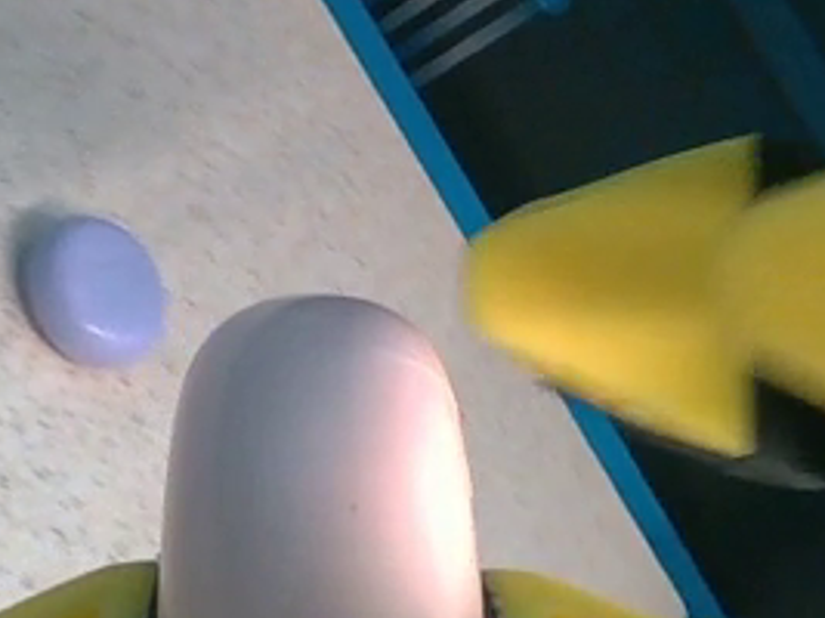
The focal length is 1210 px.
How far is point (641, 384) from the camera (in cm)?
20.6
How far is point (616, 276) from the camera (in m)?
0.205
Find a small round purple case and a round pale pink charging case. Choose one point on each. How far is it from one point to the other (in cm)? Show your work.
Small round purple case: at (91, 288), depth ≈ 36.4 cm
Round pale pink charging case: at (319, 604), depth ≈ 6.6 cm
Offset in the image plane ≈ 6.6 cm
Depth offset = 36.4 − 6.6 = 29.8 cm
Total distance = √(offset in the image plane² + depth offset²) = √(6.6² + 29.8²) = 30.5 cm
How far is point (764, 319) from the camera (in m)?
0.130
